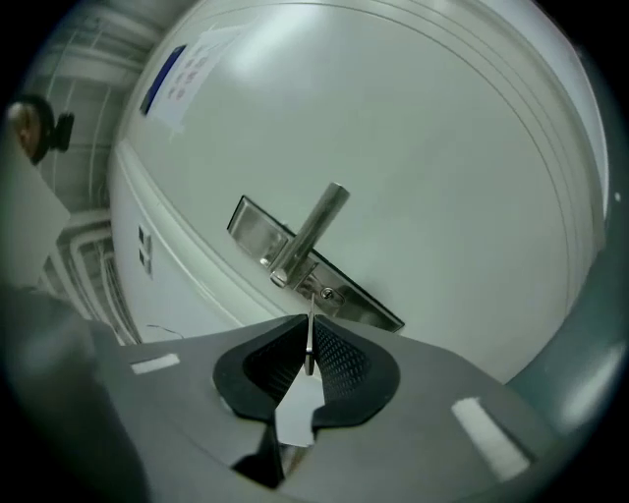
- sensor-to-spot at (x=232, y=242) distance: 23 centimetres
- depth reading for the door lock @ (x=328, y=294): 20 centimetres
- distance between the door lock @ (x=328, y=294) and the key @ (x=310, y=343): 11 centimetres
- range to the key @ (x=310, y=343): 10 centimetres
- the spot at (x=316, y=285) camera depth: 20 centimetres
